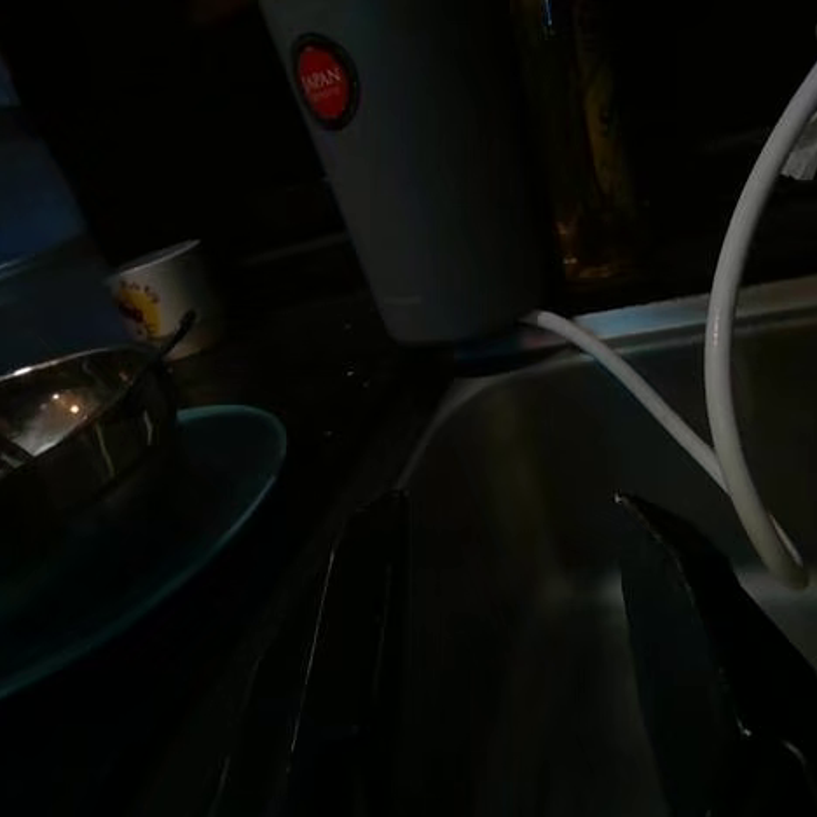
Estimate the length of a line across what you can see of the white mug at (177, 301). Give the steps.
Actual size ≈ 7.3 cm
Edges: (131, 320), (215, 287)
Size in the image = √((215 − 131)² + (320 − 287)²) = 90 px
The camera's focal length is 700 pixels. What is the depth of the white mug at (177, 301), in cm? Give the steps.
Distance from the camera = focal length × actual size ÷ size in the image = 700 × 7.3 ÷ 90 = 56.8 cm
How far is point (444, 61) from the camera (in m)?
0.364
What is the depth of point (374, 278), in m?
0.445
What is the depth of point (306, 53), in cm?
36.8
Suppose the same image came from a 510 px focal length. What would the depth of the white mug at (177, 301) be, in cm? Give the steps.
Distance from the camera = focal length × actual size ÷ size in the image = 510 × 7.3 ÷ 90 = 41.4 cm
